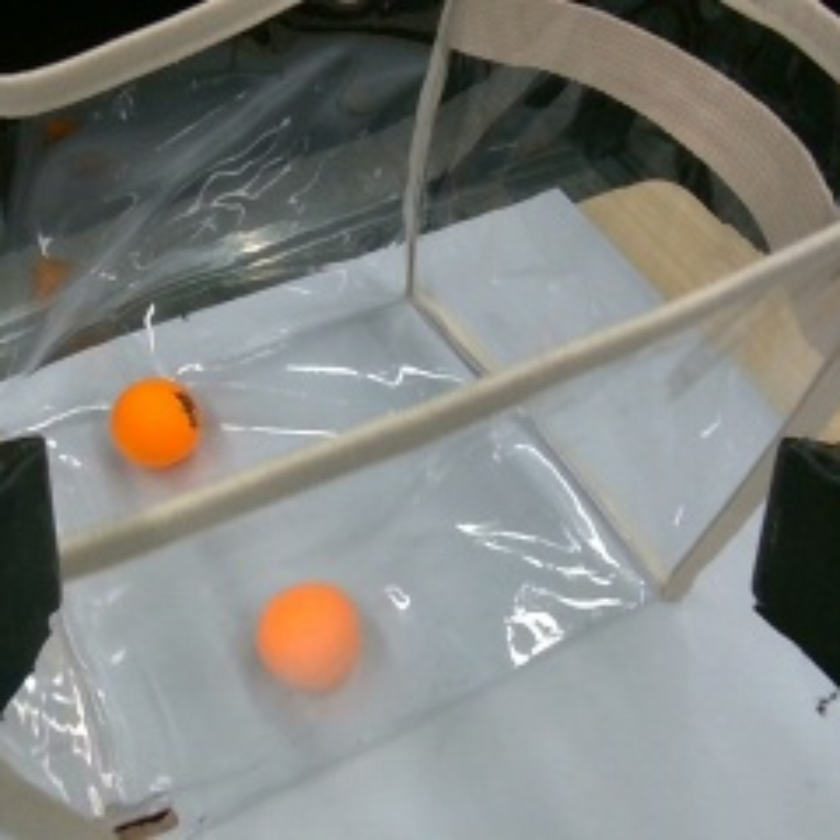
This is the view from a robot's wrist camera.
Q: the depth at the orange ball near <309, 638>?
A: 288 mm
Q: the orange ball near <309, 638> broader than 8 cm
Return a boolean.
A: False
